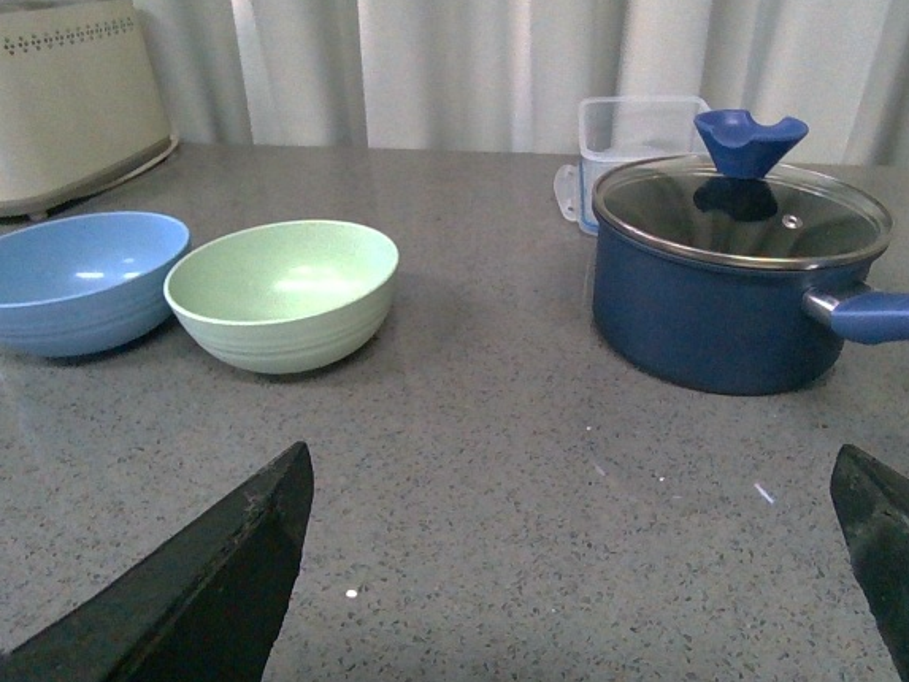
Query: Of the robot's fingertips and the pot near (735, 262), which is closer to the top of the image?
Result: the pot near (735, 262)
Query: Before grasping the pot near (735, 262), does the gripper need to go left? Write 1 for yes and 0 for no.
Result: 0
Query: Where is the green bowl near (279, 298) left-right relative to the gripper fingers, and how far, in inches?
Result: left by 6.6 inches
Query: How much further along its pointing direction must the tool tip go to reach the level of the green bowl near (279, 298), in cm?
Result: about 31.2 centimetres
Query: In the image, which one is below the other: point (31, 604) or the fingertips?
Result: point (31, 604)
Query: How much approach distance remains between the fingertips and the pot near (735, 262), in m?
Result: about 0.213 metres
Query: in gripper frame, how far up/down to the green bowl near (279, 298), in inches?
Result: down by 5.5 inches
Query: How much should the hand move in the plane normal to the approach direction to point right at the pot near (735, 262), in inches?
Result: right by 4.1 inches / down by 2.5 inches
